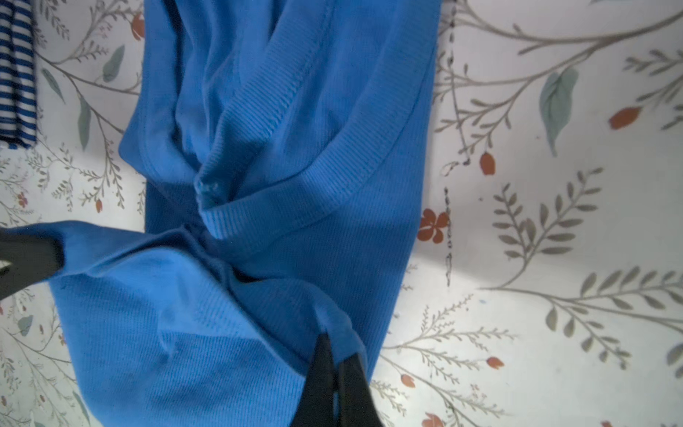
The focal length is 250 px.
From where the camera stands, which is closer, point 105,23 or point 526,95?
point 526,95

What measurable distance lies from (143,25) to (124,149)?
0.267ft

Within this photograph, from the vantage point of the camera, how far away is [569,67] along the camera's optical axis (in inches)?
4.08

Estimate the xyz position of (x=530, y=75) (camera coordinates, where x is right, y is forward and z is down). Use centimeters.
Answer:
(8.2, 10.7, -5.6)

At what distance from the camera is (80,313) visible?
130mm

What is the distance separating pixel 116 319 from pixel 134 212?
3.25 inches

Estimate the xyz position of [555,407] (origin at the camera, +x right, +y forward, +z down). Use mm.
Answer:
(99, 118, 84)

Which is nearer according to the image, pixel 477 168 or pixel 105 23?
pixel 477 168

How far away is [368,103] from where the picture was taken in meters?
0.12

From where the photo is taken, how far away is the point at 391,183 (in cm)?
12.2

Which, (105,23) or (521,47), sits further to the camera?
(105,23)

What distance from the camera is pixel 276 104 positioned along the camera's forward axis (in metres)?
0.12

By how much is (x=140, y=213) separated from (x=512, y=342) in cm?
24.7

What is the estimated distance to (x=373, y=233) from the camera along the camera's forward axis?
0.13 meters

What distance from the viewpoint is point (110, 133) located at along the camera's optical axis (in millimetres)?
183

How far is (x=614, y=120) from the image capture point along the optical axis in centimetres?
10.1

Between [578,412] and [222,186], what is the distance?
19.9cm

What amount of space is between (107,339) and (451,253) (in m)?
0.19

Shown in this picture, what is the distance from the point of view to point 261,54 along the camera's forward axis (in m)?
0.12

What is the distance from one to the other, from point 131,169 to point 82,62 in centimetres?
9.0

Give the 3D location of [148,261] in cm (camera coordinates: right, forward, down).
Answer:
(-9.6, 12.1, 2.2)
